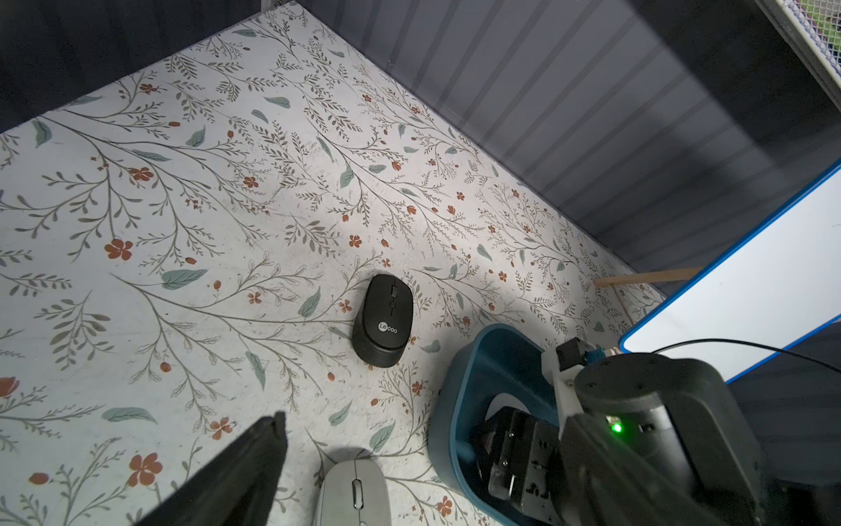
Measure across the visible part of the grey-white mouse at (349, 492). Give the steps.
Actual size ≈ 5.4 cm
Edges: (319, 492), (387, 492)
Size in the image = 387 − 319 = 68 px
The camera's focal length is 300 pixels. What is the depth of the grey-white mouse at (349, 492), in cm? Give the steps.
Depth = focal length × actual size / size in the image = 300 × 5.4 / 68 = 23.8 cm
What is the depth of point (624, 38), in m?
0.434
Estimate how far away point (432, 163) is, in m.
0.496
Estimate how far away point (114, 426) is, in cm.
20.7
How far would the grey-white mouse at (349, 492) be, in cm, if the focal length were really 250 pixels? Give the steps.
Depth = focal length × actual size / size in the image = 250 × 5.4 / 68 = 19.9 cm
